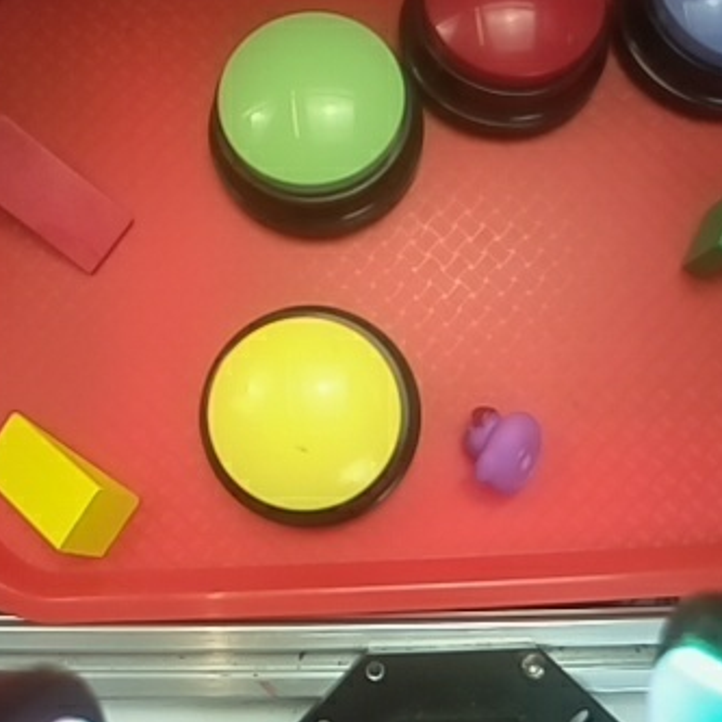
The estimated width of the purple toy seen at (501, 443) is 29 mm.
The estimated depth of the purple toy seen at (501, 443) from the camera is 274 mm.
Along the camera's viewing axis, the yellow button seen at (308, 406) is 257 mm out.
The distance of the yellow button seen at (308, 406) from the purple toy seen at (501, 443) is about 75 mm.
